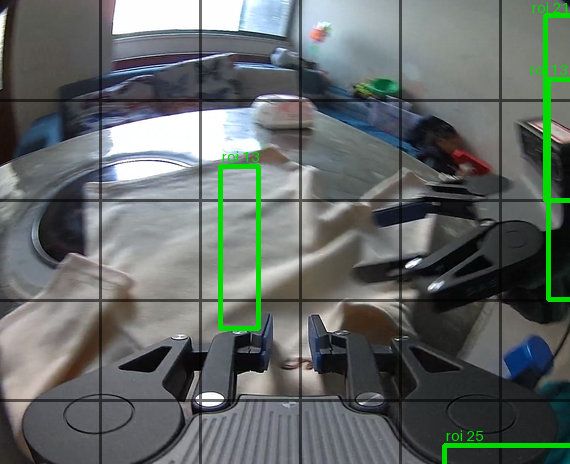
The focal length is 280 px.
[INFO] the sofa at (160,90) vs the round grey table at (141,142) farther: The sofa.
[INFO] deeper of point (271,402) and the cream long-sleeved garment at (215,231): The cream long-sleeved garment at (215,231).
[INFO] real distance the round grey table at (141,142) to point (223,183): 9 in.
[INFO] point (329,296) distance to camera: 8 in.
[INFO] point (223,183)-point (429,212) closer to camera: Point (429,212).
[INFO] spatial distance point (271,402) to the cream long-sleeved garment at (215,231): 8 in.
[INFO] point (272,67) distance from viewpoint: 82 in.
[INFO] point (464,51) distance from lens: 56 in.
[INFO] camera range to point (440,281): 5 in.
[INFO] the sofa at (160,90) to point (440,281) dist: 76 in.
